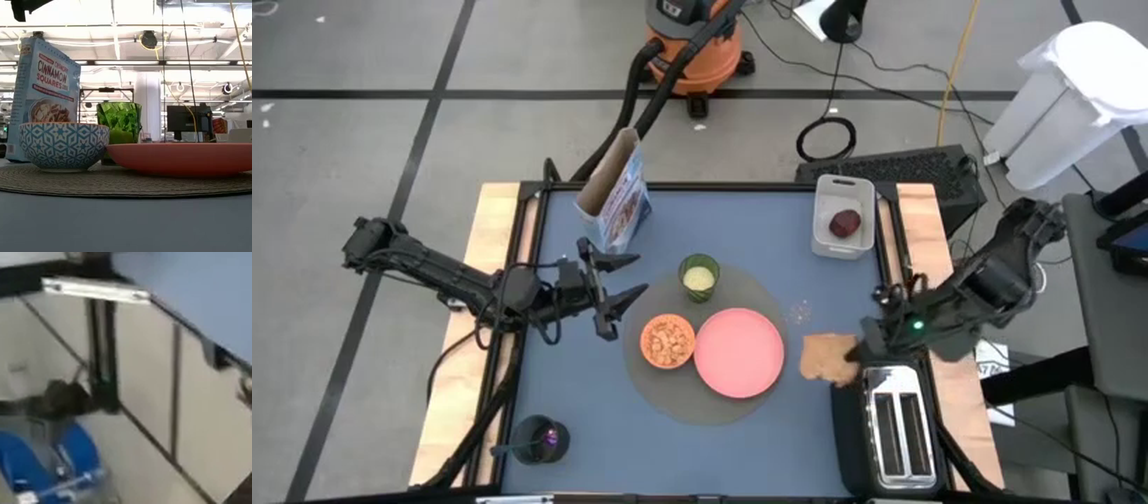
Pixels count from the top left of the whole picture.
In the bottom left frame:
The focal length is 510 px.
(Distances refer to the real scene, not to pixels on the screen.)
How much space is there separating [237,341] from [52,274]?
1.062ft

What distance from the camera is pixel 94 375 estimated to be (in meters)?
0.941

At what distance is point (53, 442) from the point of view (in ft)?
2.950

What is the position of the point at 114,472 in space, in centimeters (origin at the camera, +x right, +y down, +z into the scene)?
(-7.0, 72.7, 405.8)

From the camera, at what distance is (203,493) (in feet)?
9.054

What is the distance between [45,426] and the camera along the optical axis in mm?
871

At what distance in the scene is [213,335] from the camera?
601 mm

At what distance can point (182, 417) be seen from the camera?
2.681 m

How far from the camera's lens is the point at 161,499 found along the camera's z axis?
335.0cm

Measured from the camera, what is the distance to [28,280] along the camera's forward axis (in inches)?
29.84

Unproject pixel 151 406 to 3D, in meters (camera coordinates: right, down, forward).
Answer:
(0.160, 0.170, 3.036)

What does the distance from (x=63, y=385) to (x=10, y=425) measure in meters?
0.109

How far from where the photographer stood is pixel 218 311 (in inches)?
22.71

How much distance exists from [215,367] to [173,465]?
2457mm

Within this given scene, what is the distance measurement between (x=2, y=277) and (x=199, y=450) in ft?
6.635

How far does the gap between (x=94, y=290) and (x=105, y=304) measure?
0.094m

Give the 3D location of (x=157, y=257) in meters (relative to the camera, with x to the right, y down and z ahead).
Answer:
(0.043, -0.157, 0.669)
